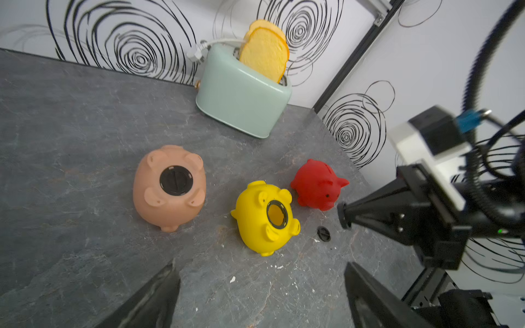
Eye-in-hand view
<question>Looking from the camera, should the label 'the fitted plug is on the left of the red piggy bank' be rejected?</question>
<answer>no</answer>
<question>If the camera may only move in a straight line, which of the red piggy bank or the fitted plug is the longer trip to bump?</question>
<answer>the red piggy bank</answer>
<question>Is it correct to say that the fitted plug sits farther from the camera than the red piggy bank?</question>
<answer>no</answer>
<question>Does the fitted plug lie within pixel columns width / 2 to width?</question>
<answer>no</answer>
